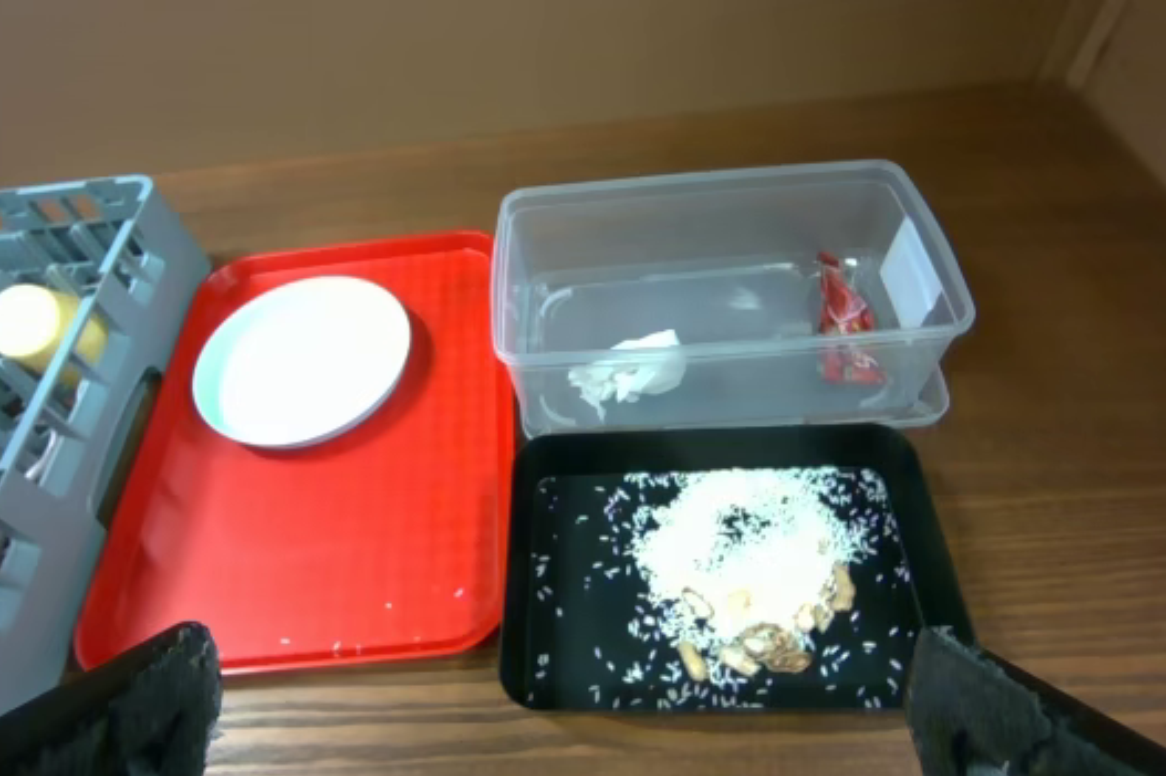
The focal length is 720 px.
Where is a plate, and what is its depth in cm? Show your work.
Pixel: (299, 363)
Edge pixels: (202, 413), (406, 312)
Size in pixels = √((406 − 202)² + (413 − 312)²) = 228 px
Physical size ≈ 18.3 cm
Distance = focal length × physical size / size in pixels = 720 × 18.3 / 228 = 57.8 cm
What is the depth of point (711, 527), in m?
0.481
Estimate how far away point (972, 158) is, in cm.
70.0
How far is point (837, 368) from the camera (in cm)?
49.1
